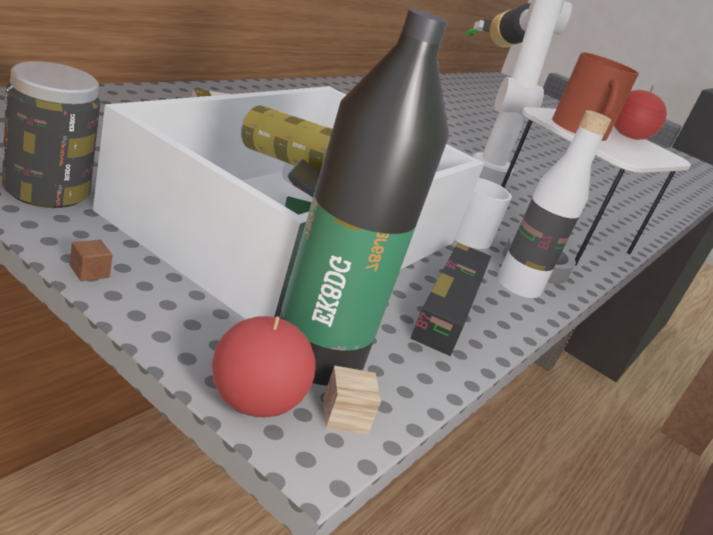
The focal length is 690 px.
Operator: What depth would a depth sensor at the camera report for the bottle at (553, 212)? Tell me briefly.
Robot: The bottle at (553, 212) sits about 81.5cm away.
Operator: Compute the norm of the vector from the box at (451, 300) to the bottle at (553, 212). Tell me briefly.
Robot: 18.8cm or so.
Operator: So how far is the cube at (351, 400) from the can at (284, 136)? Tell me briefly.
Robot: Approximately 34.3cm.
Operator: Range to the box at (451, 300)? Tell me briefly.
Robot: Depth: 72.3cm.
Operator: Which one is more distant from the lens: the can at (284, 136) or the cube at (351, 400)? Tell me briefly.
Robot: The can, I'd say.
